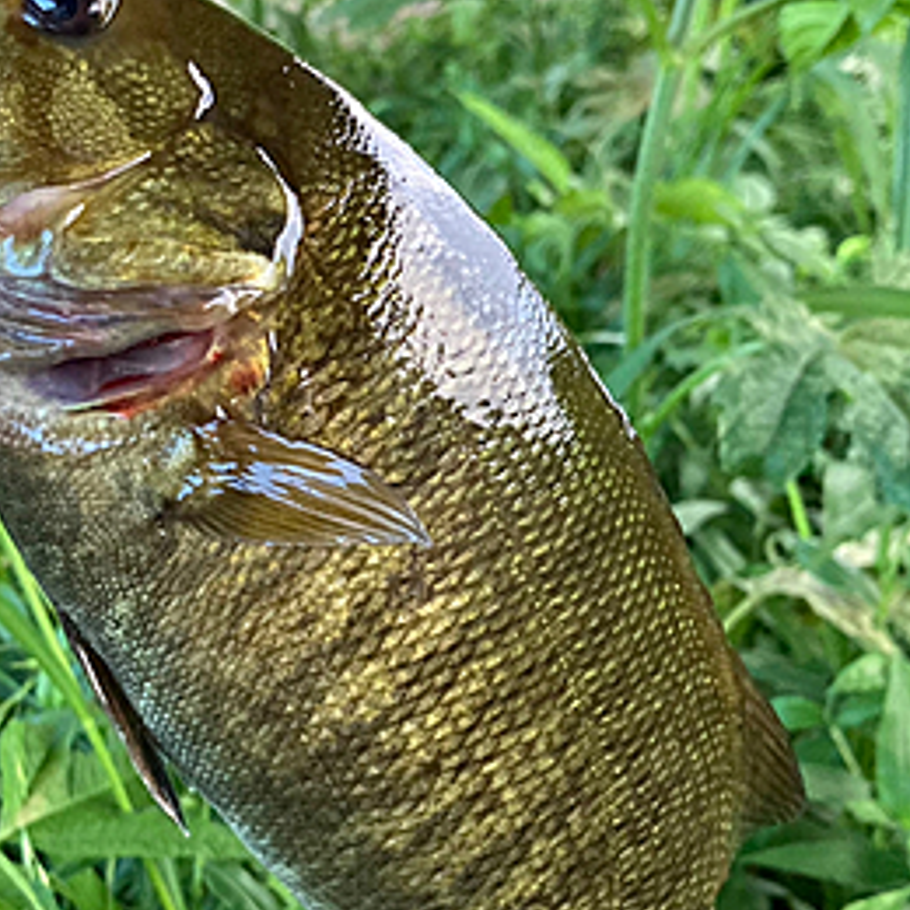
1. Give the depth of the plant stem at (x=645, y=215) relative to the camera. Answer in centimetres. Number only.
78.4
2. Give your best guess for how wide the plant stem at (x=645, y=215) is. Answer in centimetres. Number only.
0.8
